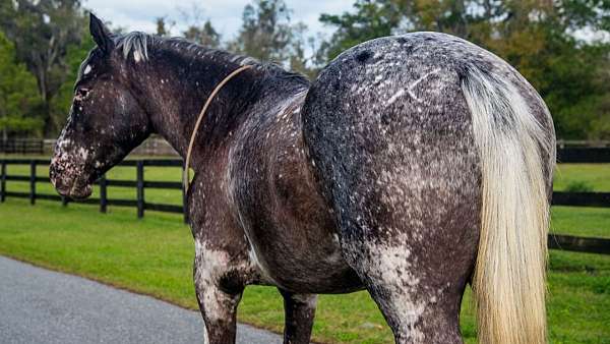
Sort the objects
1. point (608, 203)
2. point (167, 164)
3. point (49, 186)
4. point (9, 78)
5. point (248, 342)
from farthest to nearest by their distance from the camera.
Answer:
1. point (9, 78)
2. point (49, 186)
3. point (167, 164)
4. point (608, 203)
5. point (248, 342)

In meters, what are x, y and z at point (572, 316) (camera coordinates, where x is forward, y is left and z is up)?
(5.10, -2.20, -1.18)

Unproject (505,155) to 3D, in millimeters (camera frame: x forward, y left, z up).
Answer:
(1832, -594, 50)

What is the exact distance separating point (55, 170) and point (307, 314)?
148 centimetres

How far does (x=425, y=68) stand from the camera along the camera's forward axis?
1.95 m

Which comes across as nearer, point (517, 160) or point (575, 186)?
point (517, 160)

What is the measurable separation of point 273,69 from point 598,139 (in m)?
33.3

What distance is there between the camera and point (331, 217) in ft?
6.85

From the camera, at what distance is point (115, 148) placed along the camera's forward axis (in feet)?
10.4

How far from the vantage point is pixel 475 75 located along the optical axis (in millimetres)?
1902

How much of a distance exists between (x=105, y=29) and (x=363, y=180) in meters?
1.90

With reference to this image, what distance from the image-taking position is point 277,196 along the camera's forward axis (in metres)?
2.22

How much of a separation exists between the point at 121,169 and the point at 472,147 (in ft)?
95.1

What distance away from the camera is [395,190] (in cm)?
187

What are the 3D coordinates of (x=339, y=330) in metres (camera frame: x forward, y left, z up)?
(4.88, -0.27, -1.25)

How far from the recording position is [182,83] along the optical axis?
10.3ft

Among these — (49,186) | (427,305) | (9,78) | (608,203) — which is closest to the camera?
(427,305)

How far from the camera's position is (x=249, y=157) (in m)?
2.42

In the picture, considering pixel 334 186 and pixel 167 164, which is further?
pixel 167 164

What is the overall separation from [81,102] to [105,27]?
40cm

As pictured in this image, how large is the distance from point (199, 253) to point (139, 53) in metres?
1.13

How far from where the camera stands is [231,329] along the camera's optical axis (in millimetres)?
2762

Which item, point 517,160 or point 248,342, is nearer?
point 517,160
